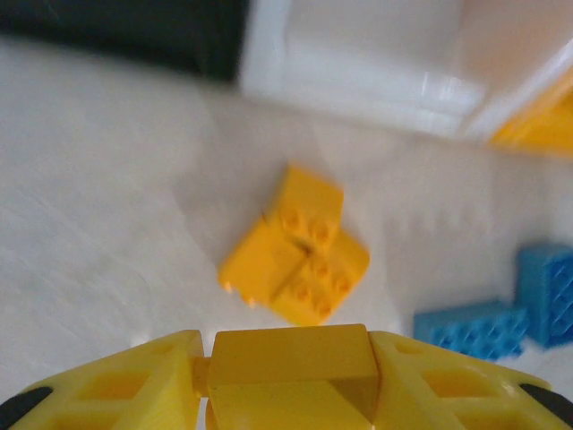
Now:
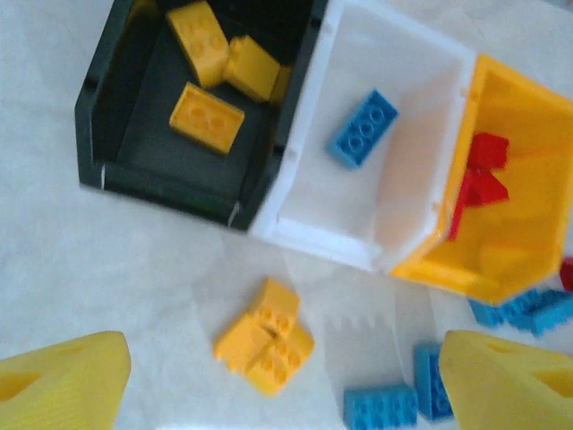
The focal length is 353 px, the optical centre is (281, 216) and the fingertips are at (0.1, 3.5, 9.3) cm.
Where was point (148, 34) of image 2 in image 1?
out of view
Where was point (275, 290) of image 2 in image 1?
[303, 182]
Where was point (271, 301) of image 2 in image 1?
[299, 200]
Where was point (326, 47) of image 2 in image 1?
out of view
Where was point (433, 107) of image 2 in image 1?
out of view
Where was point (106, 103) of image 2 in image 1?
out of view
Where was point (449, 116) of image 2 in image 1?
out of view
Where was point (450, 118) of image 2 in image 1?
out of view
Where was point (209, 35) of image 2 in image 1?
out of view
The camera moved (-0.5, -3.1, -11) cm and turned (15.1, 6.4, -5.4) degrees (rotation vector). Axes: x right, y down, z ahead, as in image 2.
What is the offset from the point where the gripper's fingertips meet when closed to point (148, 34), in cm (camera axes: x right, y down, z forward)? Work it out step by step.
Same point in image 1: out of view, so can't triangulate
Estimated depth ≈ 25.1 cm
Right of the camera ≈ -9.6 cm
Down from the camera ≈ -13.1 cm
Offset = (right, down, depth) - fingertips = (-9.6, -13.1, 25.1) - (0.1, 3.5, 9.3) = (-9.7, -16.6, 15.8) cm
Between the fingers? no
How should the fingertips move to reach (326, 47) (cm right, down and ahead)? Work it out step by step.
Same point in image 1: out of view, so can't triangulate
Estimated depth ≈ 23.1 cm
Right of the camera ≈ 3.0 cm
Down from the camera ≈ -11.2 cm
Offset = (right, down, depth) - fingertips = (3.0, -11.2, 23.1) - (0.1, 3.5, 9.3) = (2.9, -14.7, 13.8) cm
Between the fingers? no
